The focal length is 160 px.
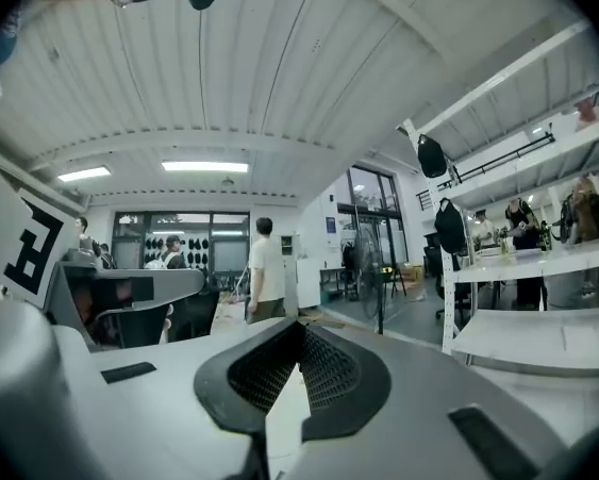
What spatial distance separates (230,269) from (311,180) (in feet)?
8.70

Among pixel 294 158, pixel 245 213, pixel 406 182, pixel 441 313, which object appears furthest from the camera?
pixel 406 182

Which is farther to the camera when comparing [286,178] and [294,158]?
[286,178]

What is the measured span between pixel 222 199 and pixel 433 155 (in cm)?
371.7

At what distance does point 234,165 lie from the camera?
1.93 metres

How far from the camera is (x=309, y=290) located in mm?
3246

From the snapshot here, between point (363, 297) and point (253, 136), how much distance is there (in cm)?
226.3

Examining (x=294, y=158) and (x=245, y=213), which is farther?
(x=245, y=213)

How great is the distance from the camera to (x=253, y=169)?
2.67 meters

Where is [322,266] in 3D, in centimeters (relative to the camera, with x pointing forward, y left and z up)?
(391.2, -57.9, -66.0)

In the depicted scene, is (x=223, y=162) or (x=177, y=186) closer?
(x=223, y=162)

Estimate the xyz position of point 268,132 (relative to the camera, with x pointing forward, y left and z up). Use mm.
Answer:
(1869, 409, 1428)

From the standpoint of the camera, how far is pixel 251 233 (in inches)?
142.80

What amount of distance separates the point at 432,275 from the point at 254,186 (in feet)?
20.25

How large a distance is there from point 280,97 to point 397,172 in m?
6.49

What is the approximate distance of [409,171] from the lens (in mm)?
6035

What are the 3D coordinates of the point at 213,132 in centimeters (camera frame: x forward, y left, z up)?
(165.9, 109.5, 136.4)

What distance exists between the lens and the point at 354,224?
4.97 m

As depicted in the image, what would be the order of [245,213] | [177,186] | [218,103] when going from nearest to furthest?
[218,103] < [177,186] < [245,213]

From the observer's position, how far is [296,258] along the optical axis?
11.071 ft

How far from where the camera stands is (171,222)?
3135 millimetres

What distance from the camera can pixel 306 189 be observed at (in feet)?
11.48

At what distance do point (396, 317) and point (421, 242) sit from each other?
475.0 centimetres
